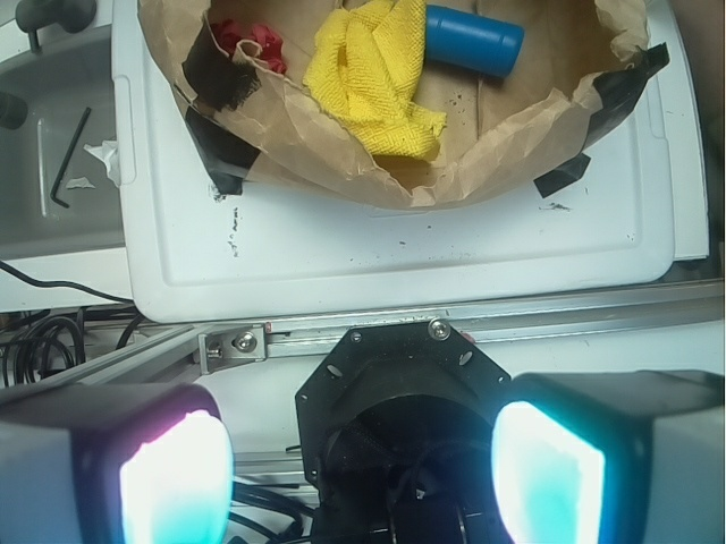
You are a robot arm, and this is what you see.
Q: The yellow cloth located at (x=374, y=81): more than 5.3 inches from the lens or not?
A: Yes
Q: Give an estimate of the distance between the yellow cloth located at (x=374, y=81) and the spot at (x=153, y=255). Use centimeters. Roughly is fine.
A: 22 centimeters
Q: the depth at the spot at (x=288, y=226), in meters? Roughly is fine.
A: 0.30 meters
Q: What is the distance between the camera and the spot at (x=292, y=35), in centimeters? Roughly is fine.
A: 27 centimeters
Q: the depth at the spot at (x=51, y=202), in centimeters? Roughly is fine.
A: 32 centimeters
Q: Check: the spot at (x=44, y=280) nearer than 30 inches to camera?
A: Yes
